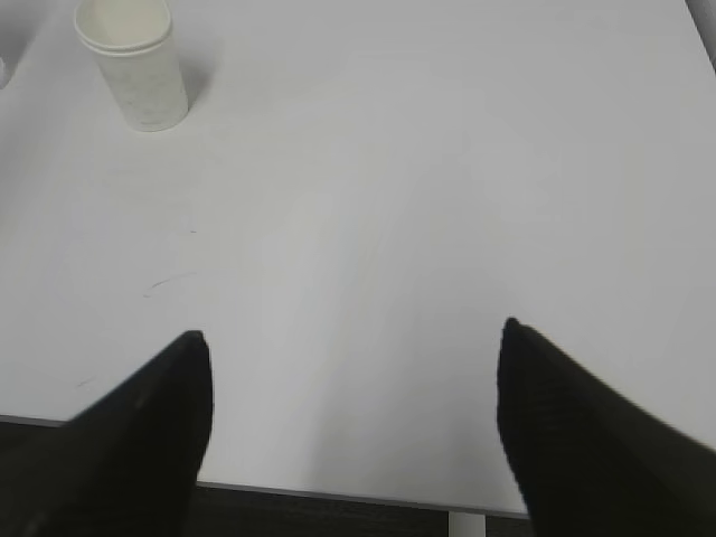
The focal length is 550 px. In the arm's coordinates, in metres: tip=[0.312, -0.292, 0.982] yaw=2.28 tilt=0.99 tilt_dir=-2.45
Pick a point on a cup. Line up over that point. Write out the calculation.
Cup: at (134, 62)
Where the gripper would land: (343, 503)
Error right in the picture ≈ -0.144 m
Error up in the picture ≈ 0.274 m
Picture right, in the arm's axes = (cos(yaw), sin(yaw)) = (cos(2.28), sin(2.28)) = (-0.651, 0.759)
Picture up, in the arm's axes = (-sin(yaw), cos(yaw)) = (-0.759, -0.651)
Move = error right × picture right + error up × picture up = -0.144 × (-0.651, 0.759) + 0.274 × (-0.759, -0.651) = (-0.114, -0.288) m
New position = tip + move = (0.312, -0.292) + (-0.114, -0.288) = (0.198, -0.580) m
Distance to move = √((-0.114)² + (-0.288)²) = 0.310 m
Lined up already (within 0.02 m)? 0.310 ≥ 0.02, so no
